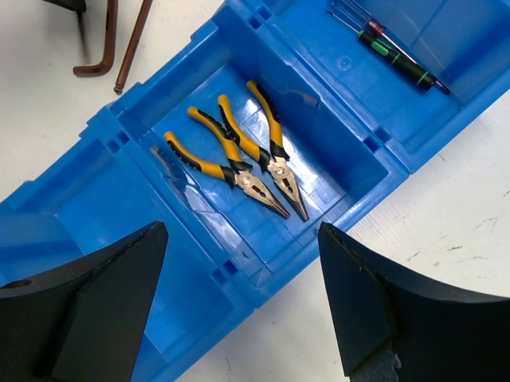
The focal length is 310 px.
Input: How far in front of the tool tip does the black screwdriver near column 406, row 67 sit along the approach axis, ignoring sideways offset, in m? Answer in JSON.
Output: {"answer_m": 0.234}
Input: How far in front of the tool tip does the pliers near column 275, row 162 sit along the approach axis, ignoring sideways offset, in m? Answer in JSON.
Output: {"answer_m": 0.157}
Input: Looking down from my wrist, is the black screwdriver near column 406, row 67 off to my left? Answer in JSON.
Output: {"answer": false}
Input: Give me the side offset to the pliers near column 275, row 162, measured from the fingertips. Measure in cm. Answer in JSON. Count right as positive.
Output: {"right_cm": 2.7}
